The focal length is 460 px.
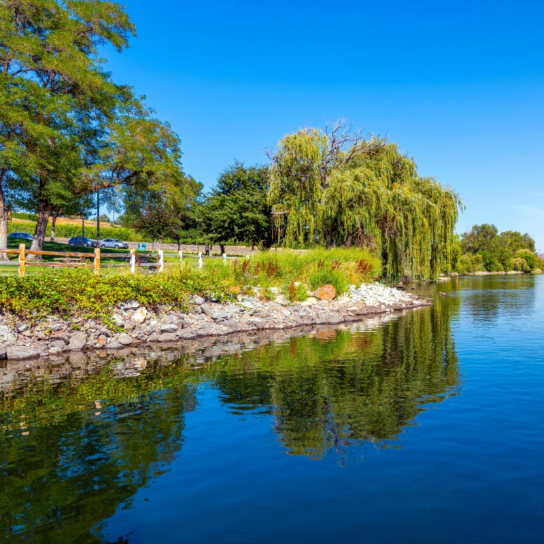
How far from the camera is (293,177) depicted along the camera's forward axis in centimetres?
3038

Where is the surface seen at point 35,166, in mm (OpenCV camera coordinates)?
(-14642, -6552, 28297)

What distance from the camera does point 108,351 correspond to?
13336 mm

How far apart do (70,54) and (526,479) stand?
34937mm

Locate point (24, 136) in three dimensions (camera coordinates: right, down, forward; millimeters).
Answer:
(-15900, -8726, 29375)

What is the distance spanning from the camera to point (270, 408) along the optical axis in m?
8.29

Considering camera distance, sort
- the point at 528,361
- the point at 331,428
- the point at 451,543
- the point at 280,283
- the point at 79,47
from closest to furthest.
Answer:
1. the point at 451,543
2. the point at 331,428
3. the point at 528,361
4. the point at 280,283
5. the point at 79,47

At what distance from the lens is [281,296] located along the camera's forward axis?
21453 millimetres

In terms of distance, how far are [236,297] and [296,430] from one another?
12484 mm

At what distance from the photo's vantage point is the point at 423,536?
14.6 ft

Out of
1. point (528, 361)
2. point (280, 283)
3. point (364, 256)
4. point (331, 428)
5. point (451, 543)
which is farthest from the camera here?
point (364, 256)

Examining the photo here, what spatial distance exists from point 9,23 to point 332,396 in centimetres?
3187

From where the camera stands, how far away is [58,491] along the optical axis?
5273mm

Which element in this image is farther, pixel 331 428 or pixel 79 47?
pixel 79 47

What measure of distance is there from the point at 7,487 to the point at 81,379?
5.04 metres

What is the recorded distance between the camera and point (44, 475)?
18.4ft

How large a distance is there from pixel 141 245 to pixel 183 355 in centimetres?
5100

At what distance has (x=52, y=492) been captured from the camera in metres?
5.24

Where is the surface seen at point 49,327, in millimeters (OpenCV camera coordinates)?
(-6557, 1632, 13445)

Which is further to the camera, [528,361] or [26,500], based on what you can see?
[528,361]

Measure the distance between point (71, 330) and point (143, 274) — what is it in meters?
4.73

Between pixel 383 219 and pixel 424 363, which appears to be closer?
pixel 424 363

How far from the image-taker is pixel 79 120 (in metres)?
33.5
